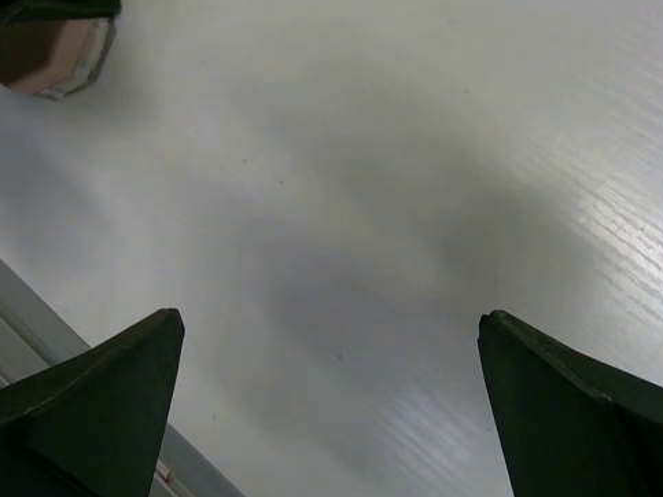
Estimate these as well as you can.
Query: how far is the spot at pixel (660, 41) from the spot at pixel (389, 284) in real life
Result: It's about 12.6 cm.
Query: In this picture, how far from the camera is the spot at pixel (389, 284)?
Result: Estimated at 21.3 cm.
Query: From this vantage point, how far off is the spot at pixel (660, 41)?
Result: I'd say 17.6 cm.
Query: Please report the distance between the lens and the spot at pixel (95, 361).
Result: The depth is 10.4 cm.
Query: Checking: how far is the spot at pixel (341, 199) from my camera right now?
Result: Maybe 21.8 cm.
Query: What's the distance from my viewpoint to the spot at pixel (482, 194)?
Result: It's about 19.9 cm away.
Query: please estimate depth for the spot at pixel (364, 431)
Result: Approximately 21.9 cm.
